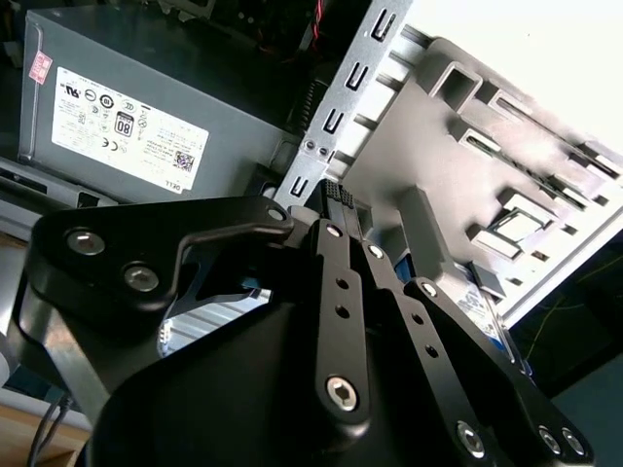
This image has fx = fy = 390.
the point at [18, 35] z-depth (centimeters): 30.9
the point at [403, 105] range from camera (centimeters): 33.5
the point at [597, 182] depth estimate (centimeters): 36.2
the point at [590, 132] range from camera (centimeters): 34.1
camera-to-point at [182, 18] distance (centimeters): 27.2
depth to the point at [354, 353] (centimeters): 7.5
